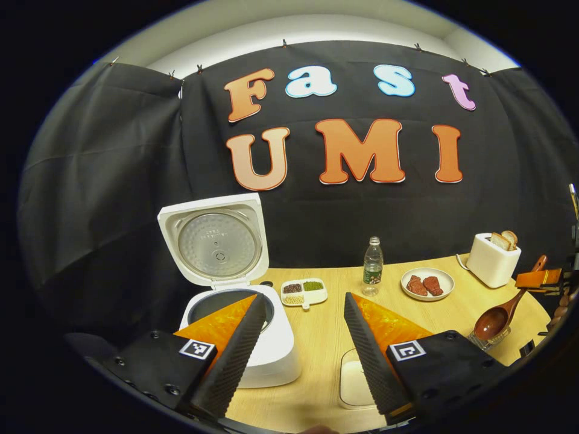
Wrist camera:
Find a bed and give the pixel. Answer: I can't see the bed here.
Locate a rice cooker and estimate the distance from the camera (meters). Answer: (275, 347), 0.243 metres
